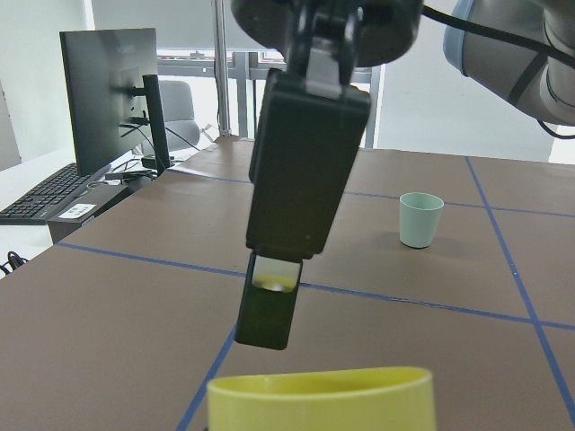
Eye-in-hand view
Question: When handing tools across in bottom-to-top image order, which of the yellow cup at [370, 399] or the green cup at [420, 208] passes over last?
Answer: the green cup

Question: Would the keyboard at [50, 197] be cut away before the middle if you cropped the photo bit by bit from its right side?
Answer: no

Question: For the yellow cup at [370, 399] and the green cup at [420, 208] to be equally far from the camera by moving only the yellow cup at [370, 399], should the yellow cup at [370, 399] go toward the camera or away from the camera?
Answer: away from the camera

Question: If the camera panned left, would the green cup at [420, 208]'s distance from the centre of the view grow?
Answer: yes

